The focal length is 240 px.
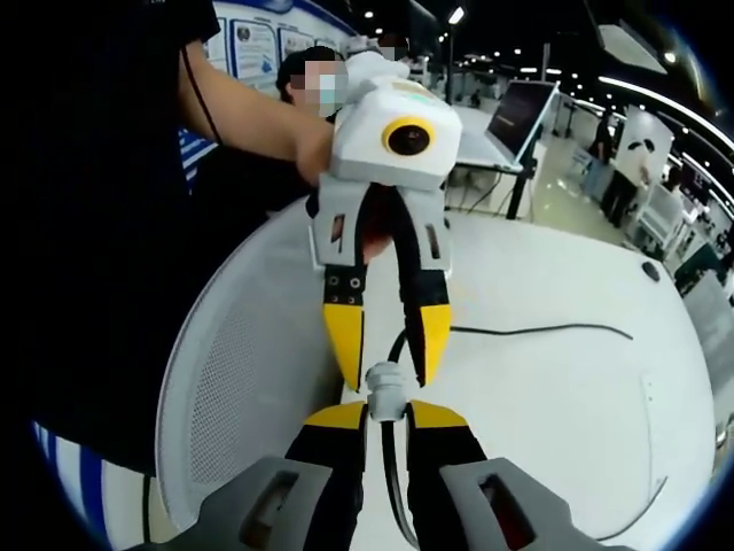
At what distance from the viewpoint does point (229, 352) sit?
0.716ft

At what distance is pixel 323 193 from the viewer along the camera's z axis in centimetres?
13.9

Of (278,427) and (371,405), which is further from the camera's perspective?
(278,427)

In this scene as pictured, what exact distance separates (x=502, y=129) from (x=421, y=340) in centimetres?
70.0

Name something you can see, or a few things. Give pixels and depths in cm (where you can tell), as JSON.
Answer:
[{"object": "black cable", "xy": [400, 338]}, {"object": "mesh chair", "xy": [247, 380]}, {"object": "gland", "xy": [389, 392], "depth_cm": 11.2}]

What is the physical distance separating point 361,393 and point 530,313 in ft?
1.02

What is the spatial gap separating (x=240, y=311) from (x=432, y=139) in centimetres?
24.9

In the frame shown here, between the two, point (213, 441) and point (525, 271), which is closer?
point (213, 441)

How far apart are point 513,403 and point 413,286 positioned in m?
0.26

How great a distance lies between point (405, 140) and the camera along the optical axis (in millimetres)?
111

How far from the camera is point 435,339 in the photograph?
13.5 centimetres

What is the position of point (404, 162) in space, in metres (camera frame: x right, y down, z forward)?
(0.015, -0.071, 0.127)

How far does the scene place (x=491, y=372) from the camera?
30.1cm

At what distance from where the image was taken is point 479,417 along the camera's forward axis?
0.26 metres

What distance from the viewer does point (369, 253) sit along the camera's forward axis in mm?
186

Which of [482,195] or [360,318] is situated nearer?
[360,318]

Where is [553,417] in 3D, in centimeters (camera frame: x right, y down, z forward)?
(25.1, 18.8, 24.2)

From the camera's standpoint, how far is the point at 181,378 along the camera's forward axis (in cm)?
15.1
